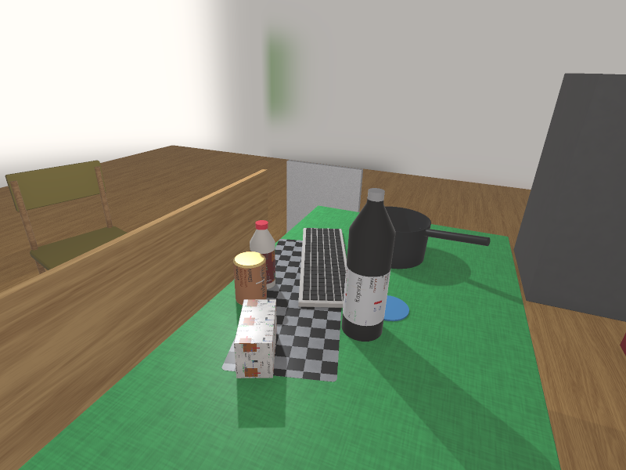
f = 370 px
Operator: For this photo, is the can located at <250, 276> or the box located at <256, 339> closer to the camera? Tell me briefly.
Robot: Closer: the box
Operator: Of the keyboard located at <322, 269> and point <271, 325>, which lies nearer to the camera? Tell me briefly.
Robot: point <271, 325>
Operator: Depth comparison between the bottle located at <368, 269> and point <289, 435>: which is farther? Tell me briefly.
Robot: The bottle located at <368, 269>, by depth.
Operator: I'd like to know how much farther point <406, 229> is than point <355, 335> from where the camera is. No need to be exact. Tell me briefly.
Robot: 0.42 m farther.
Operator: Tell me the distance from the camera to point <540, 240>. No need to be exact. Answer in a sentence.
Robot: Its depth is about 2.34 m.
Operator: How much distance separates the camera from point <352, 189>? No need to be exact. Tell me briefly.
Robot: Approximately 2.64 m.
